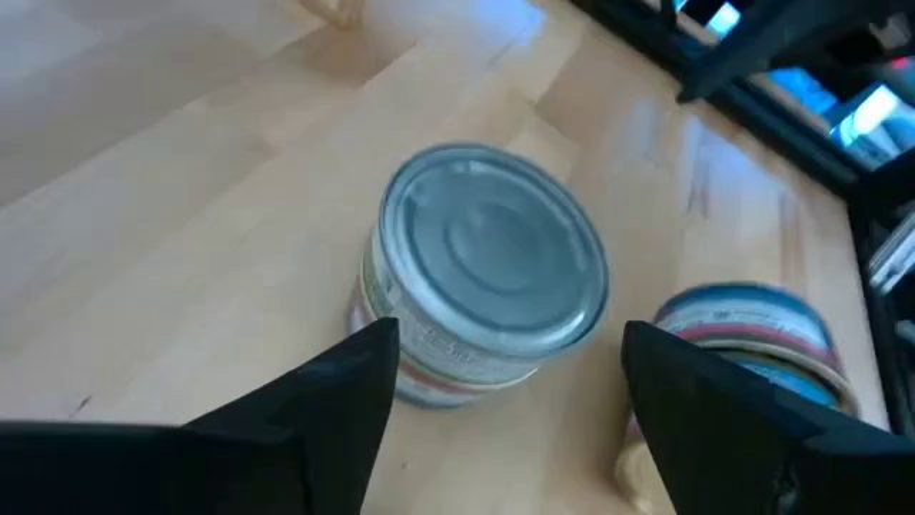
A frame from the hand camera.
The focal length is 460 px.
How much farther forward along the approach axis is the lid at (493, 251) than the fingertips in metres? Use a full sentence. Looking down the gripper's axis, the fingertips are behind the lid at (493, 251) by 0.05 meters.
